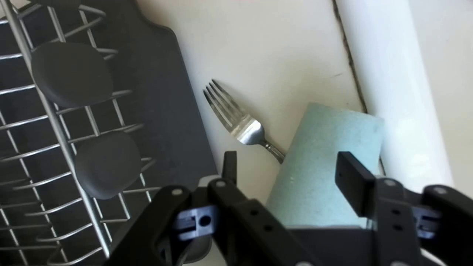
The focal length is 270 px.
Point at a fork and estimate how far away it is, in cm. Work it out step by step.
Position in the image: (244, 126)
Edge pixels: (233, 136), (251, 116)
Span in the image = √((251 − 233)² + (136 − 116)²) = 27 px
Real span ≈ 2.5 cm
Depth = focal length × real span ÷ span in the image = 270 × 2.5 ÷ 27 = 25.0 cm
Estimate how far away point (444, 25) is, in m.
0.196
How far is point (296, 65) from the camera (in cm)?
23.3
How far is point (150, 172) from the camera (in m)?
0.276
